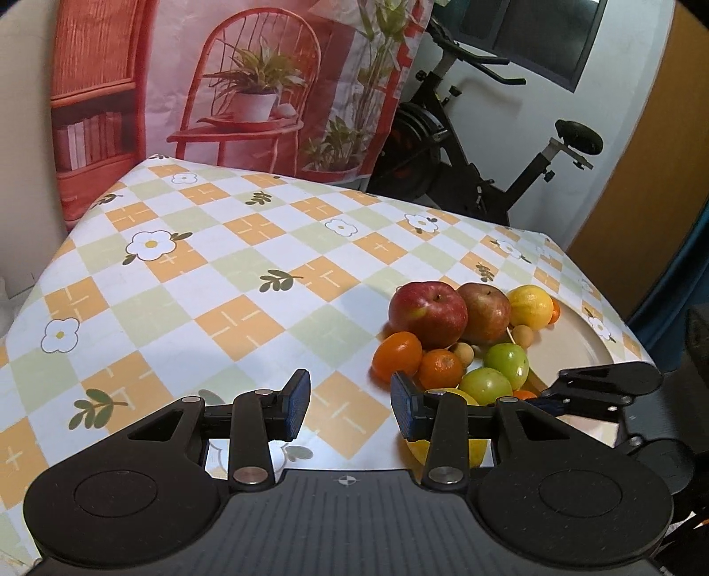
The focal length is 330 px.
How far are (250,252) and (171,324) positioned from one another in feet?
0.417

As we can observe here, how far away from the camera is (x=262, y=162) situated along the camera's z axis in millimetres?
927

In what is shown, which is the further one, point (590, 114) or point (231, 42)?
point (590, 114)

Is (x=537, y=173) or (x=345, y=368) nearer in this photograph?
(x=345, y=368)

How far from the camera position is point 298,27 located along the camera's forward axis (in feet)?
2.192

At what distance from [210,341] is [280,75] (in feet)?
2.734

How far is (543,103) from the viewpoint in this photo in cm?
114.0

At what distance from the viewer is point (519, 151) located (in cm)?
131.4

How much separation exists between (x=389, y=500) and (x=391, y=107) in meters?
1.450

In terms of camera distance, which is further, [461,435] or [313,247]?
[313,247]

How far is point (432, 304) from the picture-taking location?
270 millimetres

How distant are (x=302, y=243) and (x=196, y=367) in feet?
0.668

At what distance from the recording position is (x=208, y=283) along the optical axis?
0.958 feet

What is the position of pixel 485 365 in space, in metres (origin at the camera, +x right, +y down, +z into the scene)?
(0.126, 0.060, 0.283)

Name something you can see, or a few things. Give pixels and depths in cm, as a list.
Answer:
- exercise bike [465, 181]: 130.5 cm
- bench [231, 284]: 30.0 cm
- pale plate [576, 341]: 38.0 cm

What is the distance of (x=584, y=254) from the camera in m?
0.852

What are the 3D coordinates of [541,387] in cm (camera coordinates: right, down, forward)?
(19.0, 8.6, 27.9)

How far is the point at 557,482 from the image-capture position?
0.160 feet
